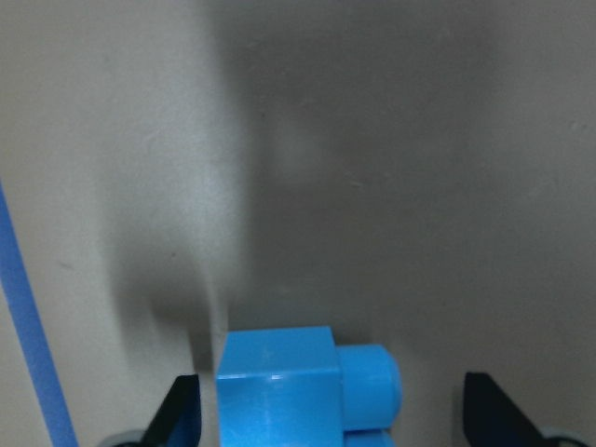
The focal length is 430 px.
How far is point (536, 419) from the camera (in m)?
0.170
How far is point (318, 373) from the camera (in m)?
0.129
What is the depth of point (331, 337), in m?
0.148
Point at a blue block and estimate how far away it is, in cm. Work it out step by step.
Position in the image: (292, 388)
Edge pixels: (217, 386), (399, 386)
Apparent size = 399 − 217 = 182 px
Physical size ≈ 5.7 cm
Depth = focal length × physical size / apparent size = 430 × 5.7 / 182 = 13.5 cm
